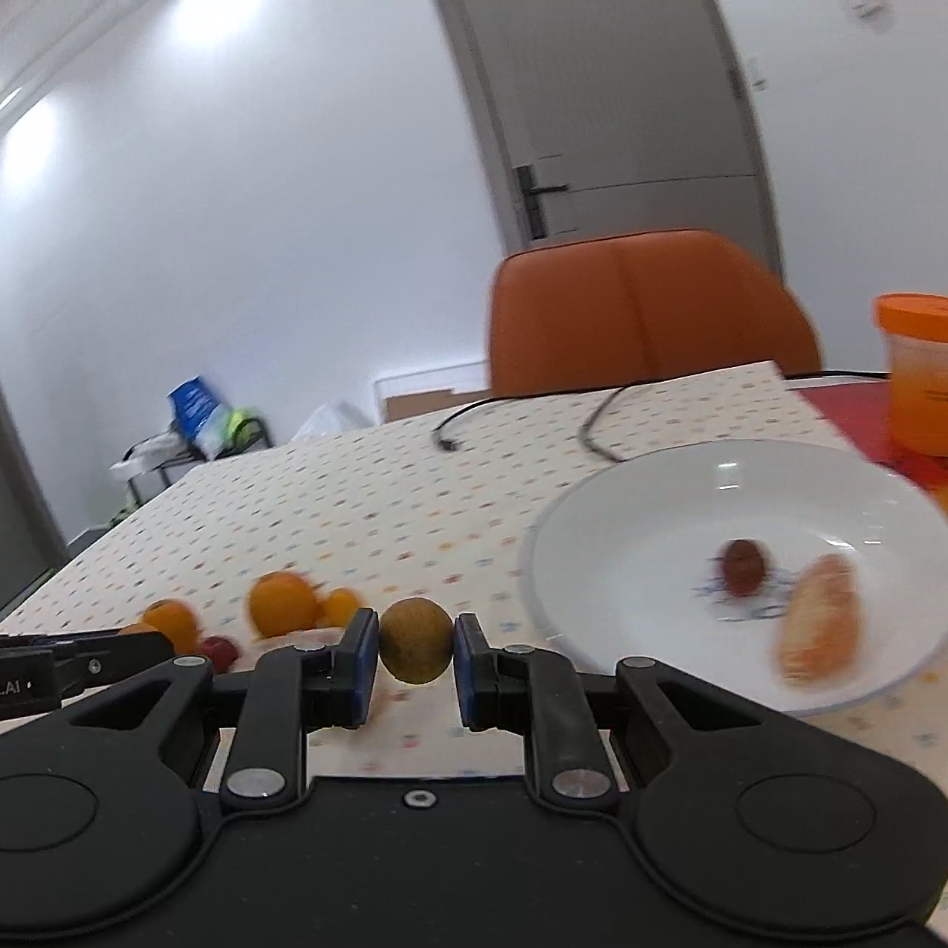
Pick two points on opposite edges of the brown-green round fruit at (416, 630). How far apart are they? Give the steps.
Physical size ≈ 2.1 cm
Endpoints: (416, 597), (416, 685)
Size in the image = 685 − 597 = 88 px
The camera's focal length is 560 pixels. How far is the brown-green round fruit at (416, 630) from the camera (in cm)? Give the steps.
Depth = focal length × physical size ÷ size in the image = 560 × 2.1 ÷ 88 = 13.4 cm
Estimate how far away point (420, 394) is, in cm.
186.2
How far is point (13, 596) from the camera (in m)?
2.242
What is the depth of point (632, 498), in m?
0.293
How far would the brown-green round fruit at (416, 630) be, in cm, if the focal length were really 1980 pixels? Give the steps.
Depth = focal length × physical size ÷ size in the image = 1980 × 2.1 ÷ 88 = 47.2 cm
